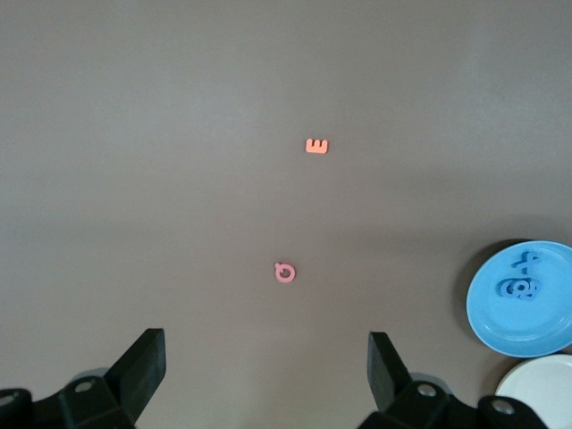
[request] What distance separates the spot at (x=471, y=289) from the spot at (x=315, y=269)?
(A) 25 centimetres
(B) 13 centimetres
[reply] A
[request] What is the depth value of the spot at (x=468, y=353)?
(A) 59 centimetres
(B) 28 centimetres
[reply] A
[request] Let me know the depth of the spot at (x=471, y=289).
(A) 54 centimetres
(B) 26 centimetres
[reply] A
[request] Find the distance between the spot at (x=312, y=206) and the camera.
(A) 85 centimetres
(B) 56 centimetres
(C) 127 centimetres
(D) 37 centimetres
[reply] B
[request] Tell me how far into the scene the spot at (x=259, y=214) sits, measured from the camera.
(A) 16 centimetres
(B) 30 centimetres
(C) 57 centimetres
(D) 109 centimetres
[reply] C
